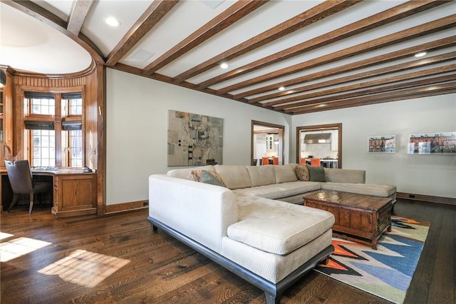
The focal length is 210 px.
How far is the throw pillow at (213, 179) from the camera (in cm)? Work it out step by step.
Endpoints: (199, 179), (225, 185)
Real size: about 37.4 cm
Size in pixels = sqrt((225 - 199)^2 + (185 - 179)^2) = 27 px
Depth = focal length * real size / size in pixels = 210 * 37.4 / 27 = 290.9 cm
